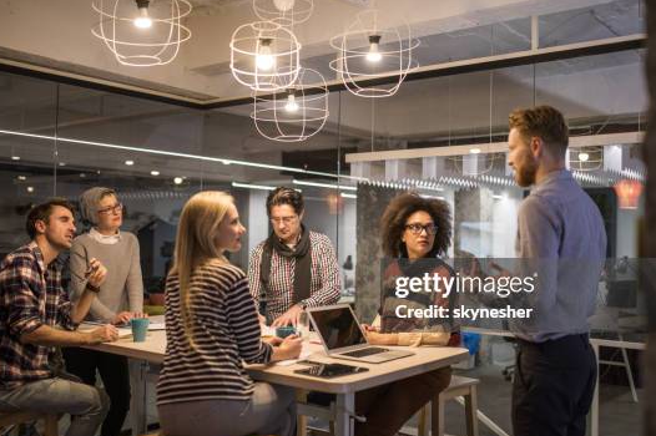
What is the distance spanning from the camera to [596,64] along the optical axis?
13.8 ft

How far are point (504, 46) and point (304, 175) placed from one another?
186 centimetres

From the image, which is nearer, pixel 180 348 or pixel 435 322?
pixel 180 348

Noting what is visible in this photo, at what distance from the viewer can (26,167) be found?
4.89 metres

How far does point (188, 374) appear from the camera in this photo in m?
2.43

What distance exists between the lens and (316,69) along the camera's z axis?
257 inches

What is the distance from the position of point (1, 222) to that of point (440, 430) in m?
3.24

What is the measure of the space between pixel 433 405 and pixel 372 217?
7.01 ft

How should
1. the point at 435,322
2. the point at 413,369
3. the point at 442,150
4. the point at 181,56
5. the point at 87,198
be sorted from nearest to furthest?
the point at 413,369, the point at 435,322, the point at 87,198, the point at 442,150, the point at 181,56

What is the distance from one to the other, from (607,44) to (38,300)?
134 inches

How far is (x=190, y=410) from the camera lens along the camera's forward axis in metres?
2.43

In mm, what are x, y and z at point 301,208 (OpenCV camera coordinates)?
(-152, -53, 3976)

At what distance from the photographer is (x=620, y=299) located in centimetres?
397

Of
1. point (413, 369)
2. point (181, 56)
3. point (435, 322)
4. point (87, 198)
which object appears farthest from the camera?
point (181, 56)

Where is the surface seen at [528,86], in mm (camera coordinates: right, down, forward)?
(1260, -829, 4467)

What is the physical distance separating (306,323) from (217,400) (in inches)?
42.3

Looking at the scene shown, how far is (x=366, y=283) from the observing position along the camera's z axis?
5.25m

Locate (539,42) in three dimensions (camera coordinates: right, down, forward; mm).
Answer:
(1378, -1143, 4623)

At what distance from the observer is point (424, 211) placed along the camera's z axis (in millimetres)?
3318

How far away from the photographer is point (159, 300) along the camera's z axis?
18.3 ft

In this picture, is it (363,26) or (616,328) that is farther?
(363,26)

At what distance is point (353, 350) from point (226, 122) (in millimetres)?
3767

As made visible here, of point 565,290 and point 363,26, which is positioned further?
point 363,26
